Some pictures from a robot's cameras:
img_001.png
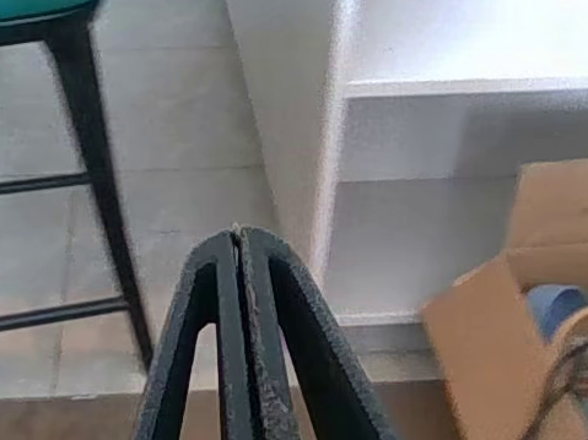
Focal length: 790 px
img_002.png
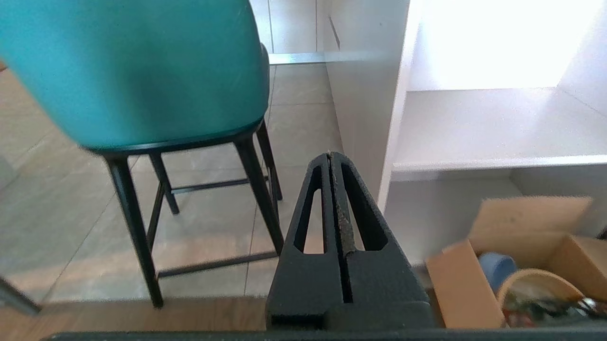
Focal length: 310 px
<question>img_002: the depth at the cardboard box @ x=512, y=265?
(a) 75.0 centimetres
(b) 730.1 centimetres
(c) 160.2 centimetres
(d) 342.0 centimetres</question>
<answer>a</answer>
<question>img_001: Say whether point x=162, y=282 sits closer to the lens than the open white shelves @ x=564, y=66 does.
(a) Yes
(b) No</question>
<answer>b</answer>
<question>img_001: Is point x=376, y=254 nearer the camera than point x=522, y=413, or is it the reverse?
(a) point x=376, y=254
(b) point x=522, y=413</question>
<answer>b</answer>
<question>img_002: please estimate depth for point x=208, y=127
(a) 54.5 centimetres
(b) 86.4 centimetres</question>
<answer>a</answer>
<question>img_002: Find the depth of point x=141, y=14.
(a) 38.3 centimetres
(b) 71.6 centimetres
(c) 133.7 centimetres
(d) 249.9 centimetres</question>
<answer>a</answer>
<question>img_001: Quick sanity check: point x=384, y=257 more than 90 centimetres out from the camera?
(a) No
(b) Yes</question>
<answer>b</answer>
